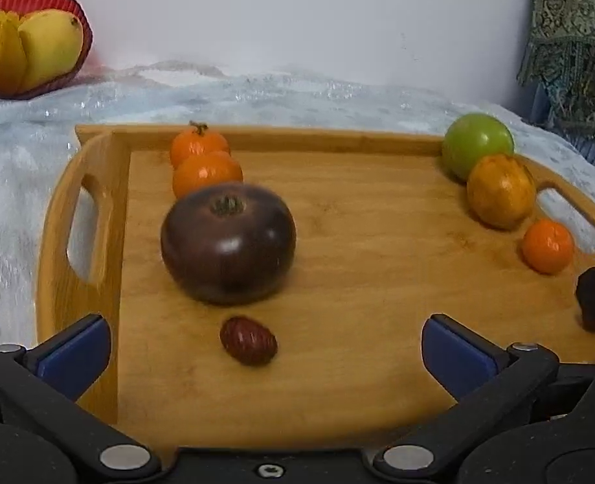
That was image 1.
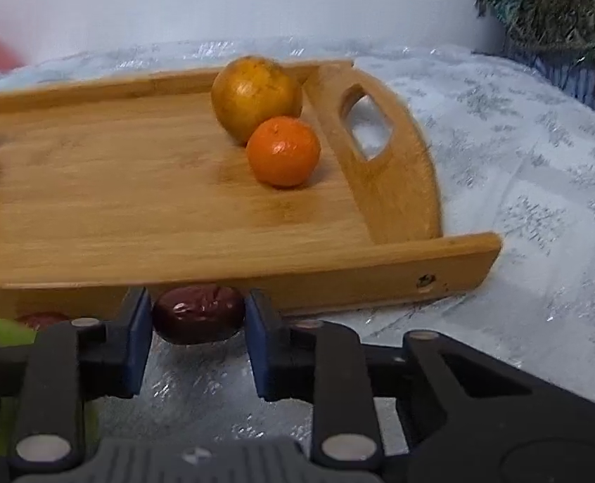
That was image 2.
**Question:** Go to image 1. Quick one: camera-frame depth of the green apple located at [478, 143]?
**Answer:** Estimated at 34.2 cm.

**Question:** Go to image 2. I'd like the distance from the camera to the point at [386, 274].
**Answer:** 18.7 cm from the camera.

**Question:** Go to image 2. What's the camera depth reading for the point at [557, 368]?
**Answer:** The depth is 17.6 cm.

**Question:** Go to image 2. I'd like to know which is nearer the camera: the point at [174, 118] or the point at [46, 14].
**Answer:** The point at [174, 118] is closer to the camera.

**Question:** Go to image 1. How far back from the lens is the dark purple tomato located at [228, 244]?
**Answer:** About 21.0 cm.

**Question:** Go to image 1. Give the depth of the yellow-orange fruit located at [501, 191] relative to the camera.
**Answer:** Its depth is about 30.3 cm.

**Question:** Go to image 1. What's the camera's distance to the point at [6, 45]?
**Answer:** Estimated at 35.8 cm.

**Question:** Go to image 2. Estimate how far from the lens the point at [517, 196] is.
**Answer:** The depth is 26.8 cm.

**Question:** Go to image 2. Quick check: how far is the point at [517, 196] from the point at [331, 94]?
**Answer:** Best guess: 14.0 cm.

